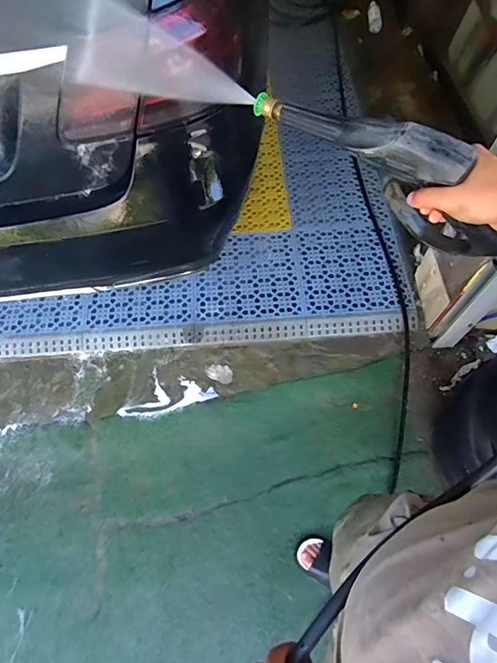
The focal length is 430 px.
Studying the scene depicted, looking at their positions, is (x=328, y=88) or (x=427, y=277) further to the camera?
(x=328, y=88)

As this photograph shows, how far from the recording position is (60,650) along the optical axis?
1.221 meters

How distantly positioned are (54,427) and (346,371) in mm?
1026

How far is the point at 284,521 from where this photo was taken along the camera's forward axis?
4.387ft

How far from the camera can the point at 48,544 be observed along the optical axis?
1.319 m

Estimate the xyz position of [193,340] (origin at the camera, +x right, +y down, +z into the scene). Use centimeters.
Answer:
(-20.2, 3.1, 156.5)

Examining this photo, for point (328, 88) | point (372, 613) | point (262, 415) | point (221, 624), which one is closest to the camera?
point (372, 613)

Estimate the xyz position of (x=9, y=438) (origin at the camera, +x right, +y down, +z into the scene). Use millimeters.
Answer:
(-805, 361, 1424)

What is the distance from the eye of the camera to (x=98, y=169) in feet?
2.850

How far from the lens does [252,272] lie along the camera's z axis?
168.2 centimetres

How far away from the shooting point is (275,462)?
143.1 cm

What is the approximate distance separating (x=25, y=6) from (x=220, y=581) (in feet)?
4.655

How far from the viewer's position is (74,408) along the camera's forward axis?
4.839 ft

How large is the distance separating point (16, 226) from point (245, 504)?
102.6 centimetres

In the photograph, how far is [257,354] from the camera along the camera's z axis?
157.0cm

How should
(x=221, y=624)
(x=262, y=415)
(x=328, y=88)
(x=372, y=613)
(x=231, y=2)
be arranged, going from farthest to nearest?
(x=328, y=88) → (x=262, y=415) → (x=221, y=624) → (x=231, y=2) → (x=372, y=613)

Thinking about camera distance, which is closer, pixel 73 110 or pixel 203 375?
pixel 73 110

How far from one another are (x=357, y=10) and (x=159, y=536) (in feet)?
8.808

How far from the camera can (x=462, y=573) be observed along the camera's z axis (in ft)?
0.937

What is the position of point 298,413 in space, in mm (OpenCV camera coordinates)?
(171, 281, 1478)

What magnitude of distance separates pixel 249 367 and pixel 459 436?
70.0 cm

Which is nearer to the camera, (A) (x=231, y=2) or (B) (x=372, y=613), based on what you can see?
(B) (x=372, y=613)

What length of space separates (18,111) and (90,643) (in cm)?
136.7
